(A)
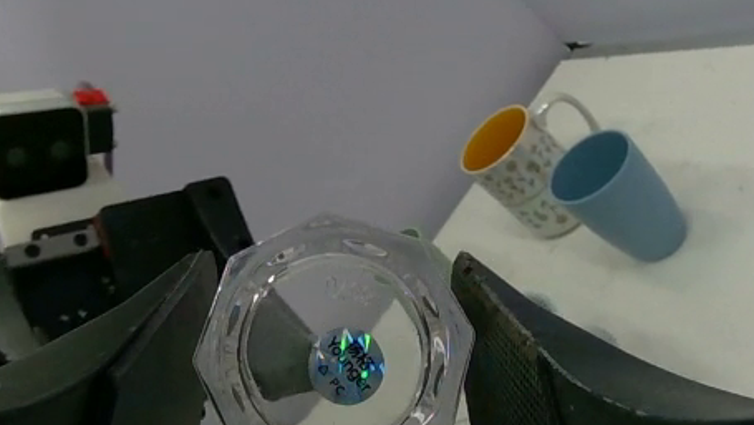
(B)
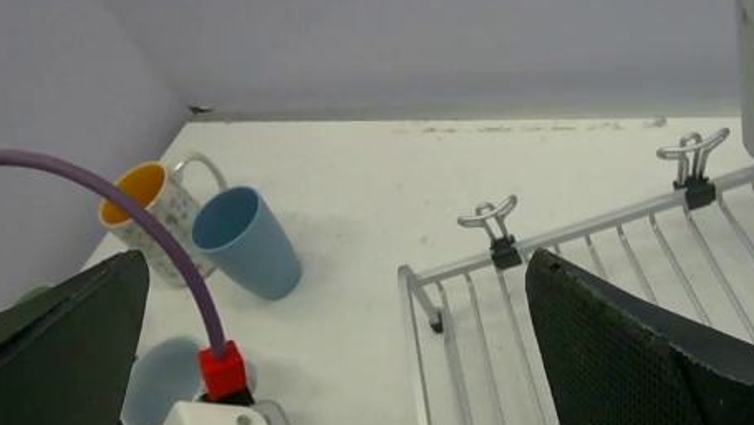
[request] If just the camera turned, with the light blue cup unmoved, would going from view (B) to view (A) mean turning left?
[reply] Yes
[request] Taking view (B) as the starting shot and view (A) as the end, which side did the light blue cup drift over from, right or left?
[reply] Left
